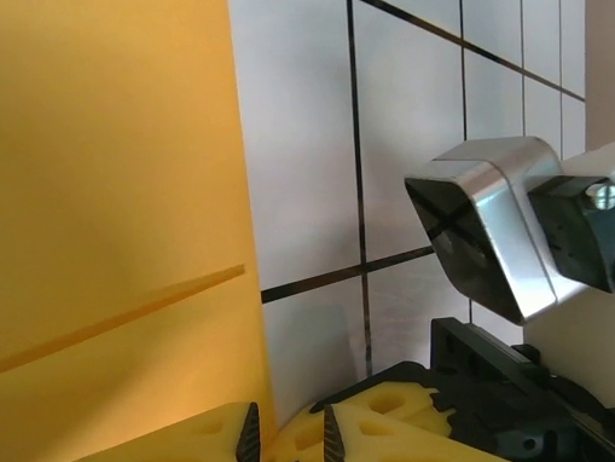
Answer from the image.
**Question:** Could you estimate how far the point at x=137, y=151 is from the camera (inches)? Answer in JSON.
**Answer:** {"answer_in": 4}

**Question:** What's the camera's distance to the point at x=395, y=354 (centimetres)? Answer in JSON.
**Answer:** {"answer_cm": 20}

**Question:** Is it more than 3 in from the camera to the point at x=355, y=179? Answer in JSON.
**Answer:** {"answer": true}

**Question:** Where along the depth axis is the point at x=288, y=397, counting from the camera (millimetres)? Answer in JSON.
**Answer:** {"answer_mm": 148}

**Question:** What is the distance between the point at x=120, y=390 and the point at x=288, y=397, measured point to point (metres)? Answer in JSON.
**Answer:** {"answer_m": 0.06}

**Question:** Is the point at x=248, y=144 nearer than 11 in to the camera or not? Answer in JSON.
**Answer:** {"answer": true}

